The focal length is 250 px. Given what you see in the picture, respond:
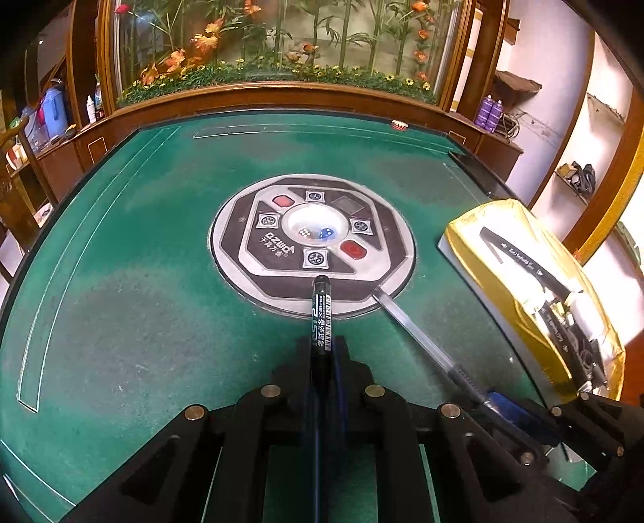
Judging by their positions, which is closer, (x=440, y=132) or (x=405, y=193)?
(x=405, y=193)

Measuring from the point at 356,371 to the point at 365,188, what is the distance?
9.56 inches

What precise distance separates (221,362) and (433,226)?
0.816ft

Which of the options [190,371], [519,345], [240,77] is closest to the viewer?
[190,371]

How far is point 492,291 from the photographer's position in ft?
0.576

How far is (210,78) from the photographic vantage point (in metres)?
0.798

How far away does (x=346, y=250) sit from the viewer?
8.35 inches

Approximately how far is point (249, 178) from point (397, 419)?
287 mm

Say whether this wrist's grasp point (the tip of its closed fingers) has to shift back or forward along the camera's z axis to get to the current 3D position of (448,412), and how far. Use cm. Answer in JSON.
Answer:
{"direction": "back", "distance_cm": 6.8}

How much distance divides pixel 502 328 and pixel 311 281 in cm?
17.7

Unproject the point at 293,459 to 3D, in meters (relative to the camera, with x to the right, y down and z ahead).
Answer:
(-0.014, 0.103, 0.112)

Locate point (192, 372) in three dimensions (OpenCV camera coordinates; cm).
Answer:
(-8.0, 6.1, 13.5)

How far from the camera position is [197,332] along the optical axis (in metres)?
0.153

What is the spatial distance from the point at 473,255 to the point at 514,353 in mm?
99

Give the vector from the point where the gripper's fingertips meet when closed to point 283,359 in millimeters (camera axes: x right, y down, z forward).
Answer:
(-22, 17, 19)

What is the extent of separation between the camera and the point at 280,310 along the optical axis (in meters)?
0.171

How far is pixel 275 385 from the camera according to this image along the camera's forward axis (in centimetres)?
8.3

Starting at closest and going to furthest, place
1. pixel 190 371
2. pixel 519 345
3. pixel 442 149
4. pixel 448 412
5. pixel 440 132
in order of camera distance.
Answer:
pixel 448 412
pixel 190 371
pixel 519 345
pixel 442 149
pixel 440 132

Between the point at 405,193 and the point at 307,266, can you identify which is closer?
the point at 307,266

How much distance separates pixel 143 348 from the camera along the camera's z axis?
0.138 m

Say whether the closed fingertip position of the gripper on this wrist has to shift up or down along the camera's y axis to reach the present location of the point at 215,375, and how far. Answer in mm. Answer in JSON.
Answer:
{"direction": "down", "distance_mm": 26}

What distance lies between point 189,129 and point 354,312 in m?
0.486

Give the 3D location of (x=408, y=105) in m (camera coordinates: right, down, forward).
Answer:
(0.467, -0.887, 0.984)

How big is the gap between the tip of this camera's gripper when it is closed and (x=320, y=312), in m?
0.016

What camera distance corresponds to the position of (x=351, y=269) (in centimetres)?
19.9

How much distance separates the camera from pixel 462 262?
19.9cm

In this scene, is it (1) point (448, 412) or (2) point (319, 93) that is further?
(2) point (319, 93)
